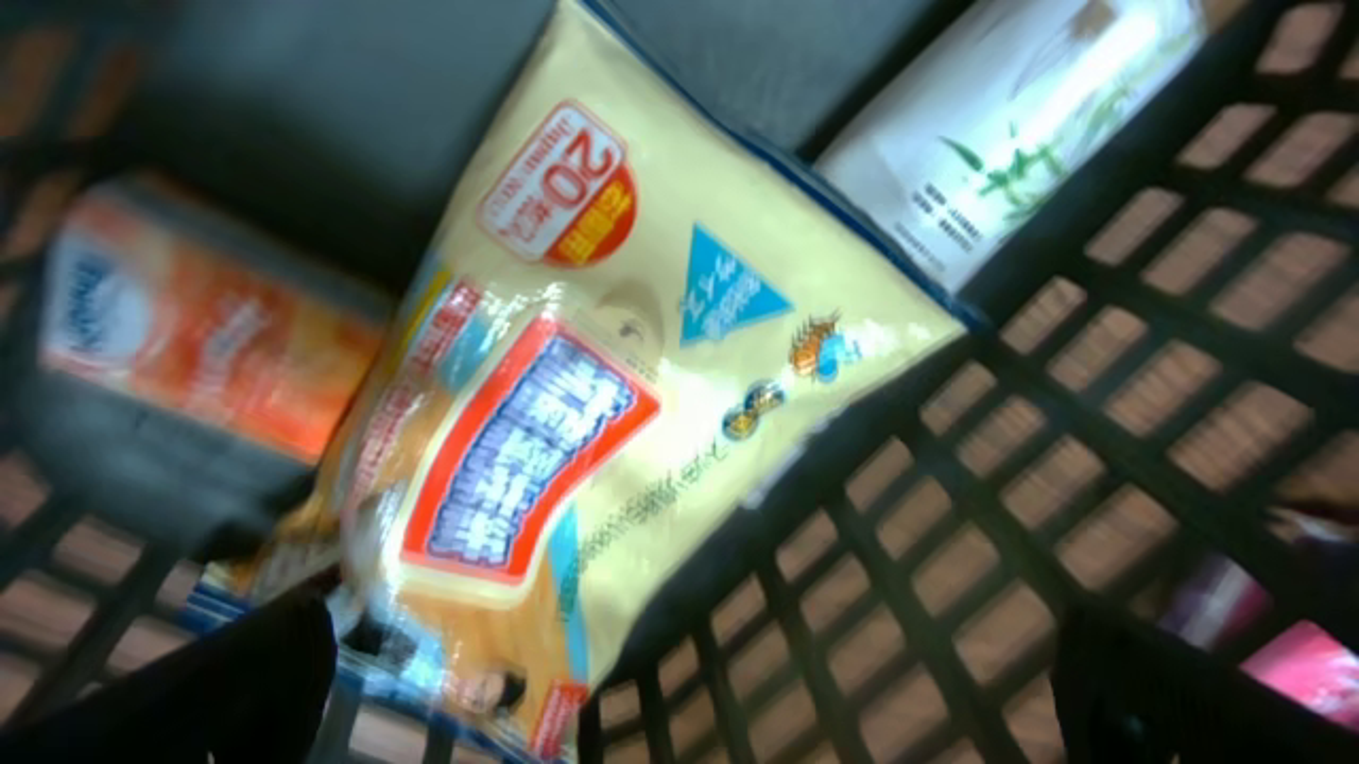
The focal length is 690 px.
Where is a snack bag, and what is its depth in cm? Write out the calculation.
Pixel: (659, 315)
Endpoints: (352, 611), (766, 161)
Apparent size = √((766 − 352)² + (611 − 161)²) = 611 px
Real size ≈ 17.0 cm
Depth = focal length × real size ÷ apparent size = 690 × 17.0 ÷ 611 = 19.2 cm
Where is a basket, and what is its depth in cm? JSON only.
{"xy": [1088, 446], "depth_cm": 18.5}
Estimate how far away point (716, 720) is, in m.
0.239
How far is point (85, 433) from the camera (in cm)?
20.7
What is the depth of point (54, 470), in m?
0.206
